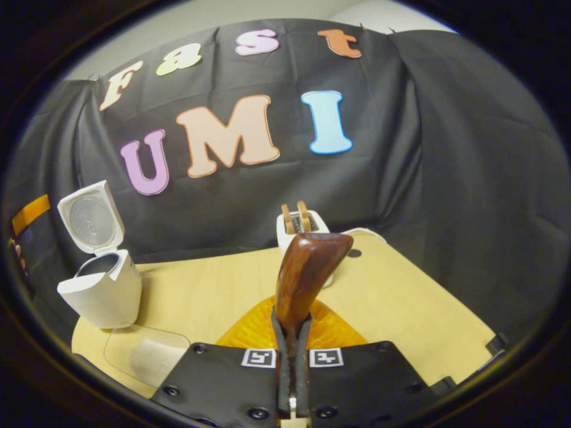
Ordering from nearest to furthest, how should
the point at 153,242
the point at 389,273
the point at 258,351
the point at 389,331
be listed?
the point at 258,351
the point at 389,331
the point at 389,273
the point at 153,242

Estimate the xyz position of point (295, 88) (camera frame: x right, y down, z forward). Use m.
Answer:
(0.035, -0.563, 0.597)

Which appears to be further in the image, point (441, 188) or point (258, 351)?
point (441, 188)

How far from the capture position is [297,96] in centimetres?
60.9

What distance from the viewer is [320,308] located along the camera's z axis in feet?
0.367

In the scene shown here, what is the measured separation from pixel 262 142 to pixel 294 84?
0.315m

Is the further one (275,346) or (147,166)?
(147,166)

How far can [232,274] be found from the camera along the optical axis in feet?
1.825

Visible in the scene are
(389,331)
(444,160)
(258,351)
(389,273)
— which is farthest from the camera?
(444,160)

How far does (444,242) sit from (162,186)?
125.4 cm

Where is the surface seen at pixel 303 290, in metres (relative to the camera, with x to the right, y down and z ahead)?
(0.009, 0.043, 0.088)

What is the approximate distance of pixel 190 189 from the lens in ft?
2.255

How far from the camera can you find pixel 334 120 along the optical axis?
2.122 feet

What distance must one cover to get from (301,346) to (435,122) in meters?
0.952

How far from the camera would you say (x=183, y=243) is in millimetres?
764

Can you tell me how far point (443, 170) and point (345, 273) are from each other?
645mm

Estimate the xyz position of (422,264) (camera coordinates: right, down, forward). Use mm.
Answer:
(718, 297, 785)

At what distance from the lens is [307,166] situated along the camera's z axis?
0.703 m

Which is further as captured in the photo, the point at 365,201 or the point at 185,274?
the point at 365,201

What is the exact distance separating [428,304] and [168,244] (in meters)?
0.991

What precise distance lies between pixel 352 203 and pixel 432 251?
50.0 centimetres

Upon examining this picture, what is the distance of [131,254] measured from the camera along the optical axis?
2.302ft

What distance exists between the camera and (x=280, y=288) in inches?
3.70
